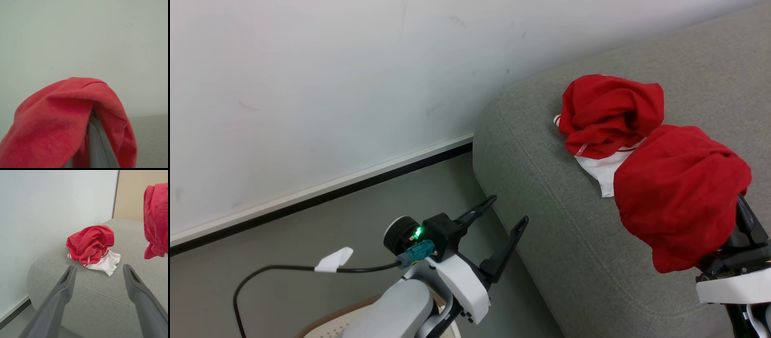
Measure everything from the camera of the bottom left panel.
the spot at (32, 276) distance from lens (centimetres): 45
distance camera to the spot at (45, 224) (centimetres): 64
the spot at (92, 246) camera distance (centimetres): 39
the spot at (132, 195) z-depth (centimetres): 132
sensor-to-spot at (157, 259) distance (centimetres): 46
depth at the spot at (79, 176) (centimetres): 75
spatial distance the spot at (45, 224) to the spot at (157, 259) (centimetres): 58
